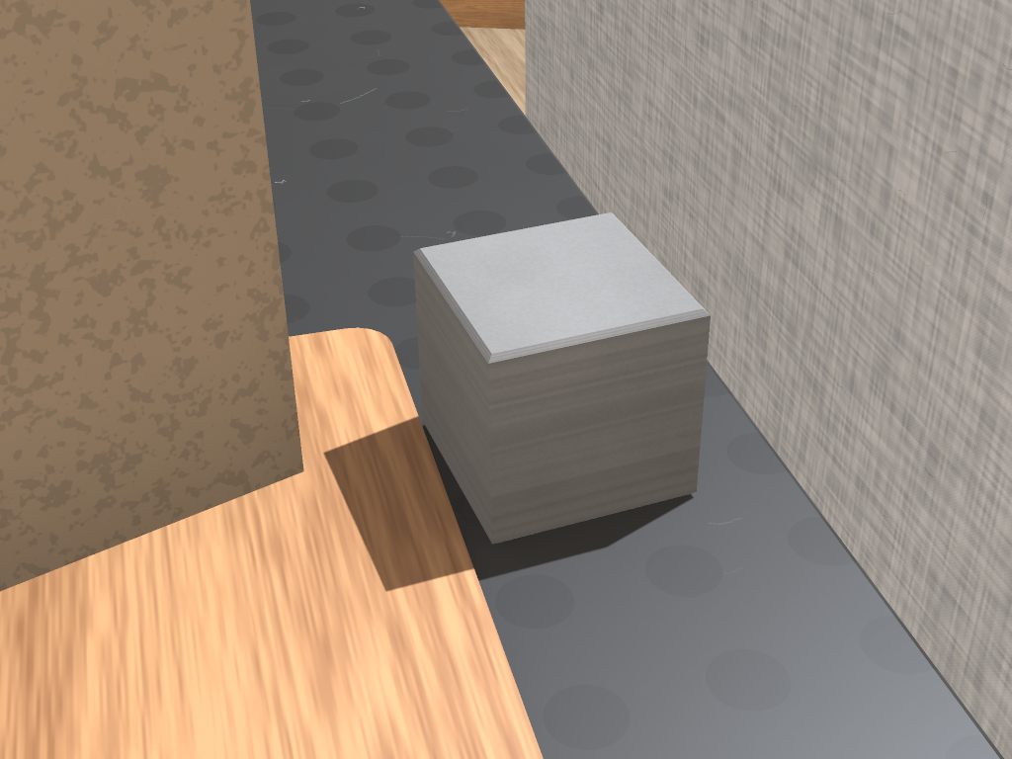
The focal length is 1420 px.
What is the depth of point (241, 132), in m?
0.251
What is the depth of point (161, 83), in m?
0.238
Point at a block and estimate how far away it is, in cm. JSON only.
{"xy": [559, 373], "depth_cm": 26.2}
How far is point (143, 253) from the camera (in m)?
0.251
